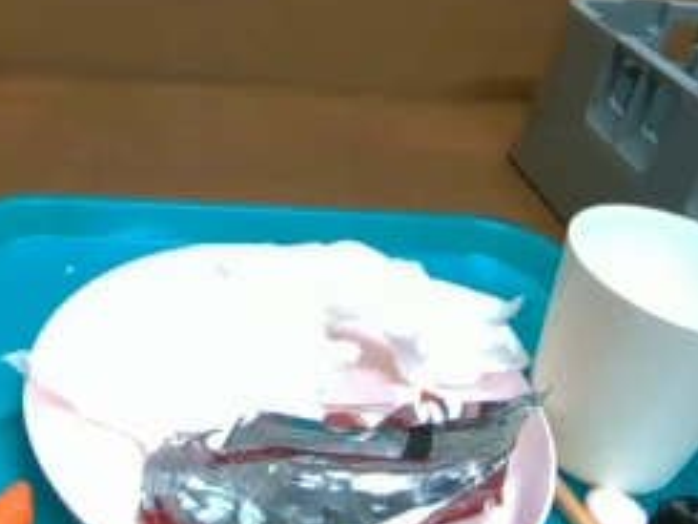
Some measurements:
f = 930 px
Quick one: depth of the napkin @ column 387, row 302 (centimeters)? 36.2
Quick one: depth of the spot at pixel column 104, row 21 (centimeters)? 56.8
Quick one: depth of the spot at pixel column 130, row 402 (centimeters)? 32.7
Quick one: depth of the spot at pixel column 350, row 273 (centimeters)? 37.1
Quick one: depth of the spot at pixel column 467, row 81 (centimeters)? 65.8
